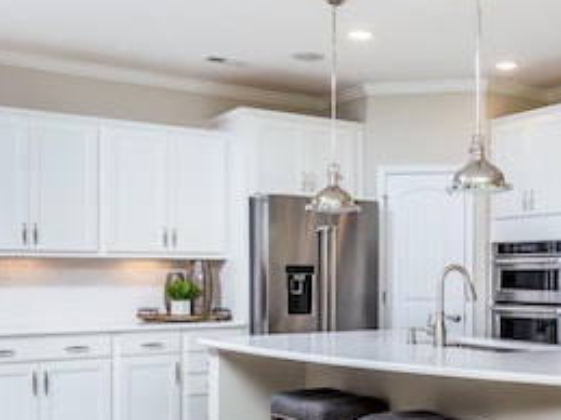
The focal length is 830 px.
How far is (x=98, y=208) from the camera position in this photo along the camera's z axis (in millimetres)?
5905

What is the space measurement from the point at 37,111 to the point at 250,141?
1411 mm

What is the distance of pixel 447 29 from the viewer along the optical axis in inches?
199

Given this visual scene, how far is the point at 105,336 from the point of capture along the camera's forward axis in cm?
560

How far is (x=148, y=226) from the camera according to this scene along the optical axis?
19.9 feet

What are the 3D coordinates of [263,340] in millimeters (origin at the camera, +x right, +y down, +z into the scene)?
(-84, 675, 4282)

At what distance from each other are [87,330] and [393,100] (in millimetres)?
2817

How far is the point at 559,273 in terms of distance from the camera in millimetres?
5492

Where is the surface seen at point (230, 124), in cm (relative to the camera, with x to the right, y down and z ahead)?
(-35, -63, 642)

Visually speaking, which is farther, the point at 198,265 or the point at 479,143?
the point at 198,265

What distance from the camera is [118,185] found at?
5.97m

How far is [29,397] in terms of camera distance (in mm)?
5384

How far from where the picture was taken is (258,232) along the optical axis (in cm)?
608

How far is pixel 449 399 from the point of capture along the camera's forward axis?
348 centimetres

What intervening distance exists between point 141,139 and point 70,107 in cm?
57

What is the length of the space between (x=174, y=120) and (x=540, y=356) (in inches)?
157

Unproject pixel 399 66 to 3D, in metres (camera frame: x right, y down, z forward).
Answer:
(0.85, -1.01, 5.93)

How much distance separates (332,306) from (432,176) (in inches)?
49.1

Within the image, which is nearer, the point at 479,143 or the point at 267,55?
the point at 479,143

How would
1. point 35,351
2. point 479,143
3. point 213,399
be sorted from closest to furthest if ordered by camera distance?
point 479,143 < point 213,399 < point 35,351

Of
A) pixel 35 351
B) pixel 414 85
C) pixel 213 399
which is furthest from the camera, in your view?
pixel 414 85

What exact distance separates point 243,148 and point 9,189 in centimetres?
159
